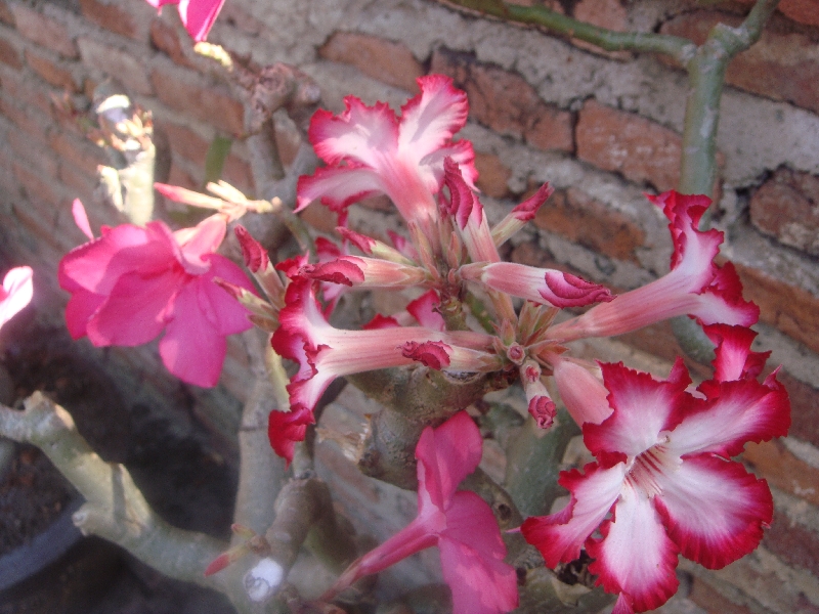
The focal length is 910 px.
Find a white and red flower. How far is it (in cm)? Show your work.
Location: (675, 286)
Edge pixels: (558, 339), (722, 240)
Size in the image = √((722 - 558)² + (339 - 240)²) = 192 px
Real size ≈ 5.6 cm
Depth = focal length · real size / size in the image = 910 · 5.6 / 192 = 26.5 cm
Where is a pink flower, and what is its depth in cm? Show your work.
Location: (354, 353)
Edge pixels: (281, 355), (489, 341)
Size in the image = √((489 - 281)² + (355 - 341)²) = 208 px
Real size ≈ 5.9 cm
Depth = focal length · real size / size in the image = 910 · 5.9 / 208 = 25.8 cm
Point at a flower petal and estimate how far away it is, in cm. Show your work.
Location: (714, 510)
Edge pixels: (660, 476), (760, 539)
Size in the image = √((760 - 660)² + (539 - 476)²) = 118 px
Real size ≈ 3.0 cm
Depth = focal length · real size / size in the image = 910 · 3.0 / 118 = 23.1 cm
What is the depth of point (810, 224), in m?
0.378
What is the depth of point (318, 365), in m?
0.256
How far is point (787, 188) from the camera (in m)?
0.380
